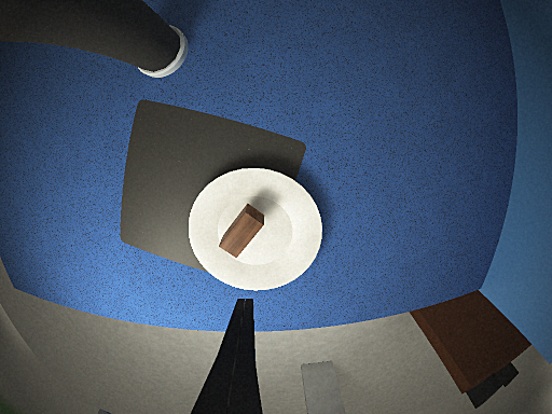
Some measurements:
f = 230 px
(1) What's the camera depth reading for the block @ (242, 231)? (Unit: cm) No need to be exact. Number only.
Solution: 34
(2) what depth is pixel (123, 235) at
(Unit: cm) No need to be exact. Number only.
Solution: 38
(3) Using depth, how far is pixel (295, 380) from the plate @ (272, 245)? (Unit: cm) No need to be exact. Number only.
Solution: 201
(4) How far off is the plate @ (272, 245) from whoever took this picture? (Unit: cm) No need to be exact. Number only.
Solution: 39
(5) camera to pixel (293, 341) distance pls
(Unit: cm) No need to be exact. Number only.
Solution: 150
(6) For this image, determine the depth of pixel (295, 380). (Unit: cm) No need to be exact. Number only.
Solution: 170
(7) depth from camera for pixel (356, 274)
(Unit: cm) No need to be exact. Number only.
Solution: 43
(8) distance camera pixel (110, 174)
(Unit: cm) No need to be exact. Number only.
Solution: 35
